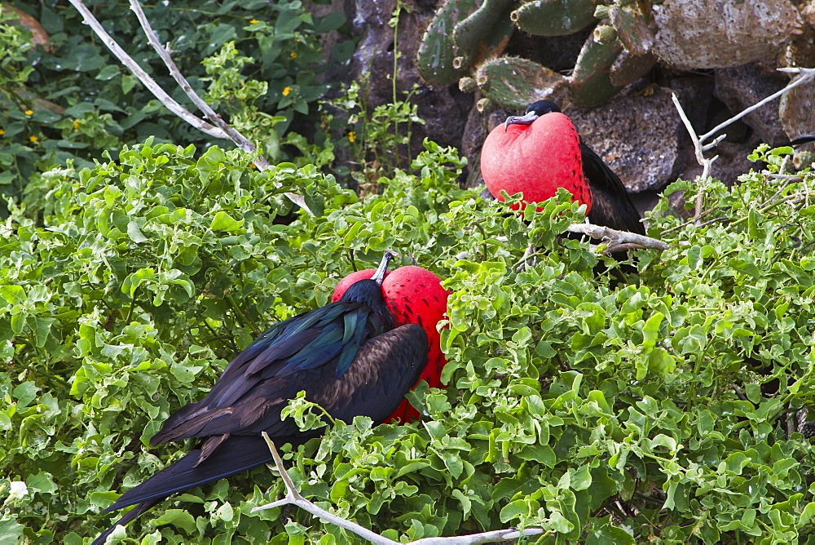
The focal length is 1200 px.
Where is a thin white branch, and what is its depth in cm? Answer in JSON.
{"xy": [698, 157], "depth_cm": 217.6}
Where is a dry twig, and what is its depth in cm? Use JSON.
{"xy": [618, 237], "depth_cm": 190.4}
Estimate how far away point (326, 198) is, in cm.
212.2
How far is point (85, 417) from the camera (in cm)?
168.4
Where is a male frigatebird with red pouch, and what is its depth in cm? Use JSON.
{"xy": [554, 167], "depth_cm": 222.4}
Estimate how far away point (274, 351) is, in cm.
171.1
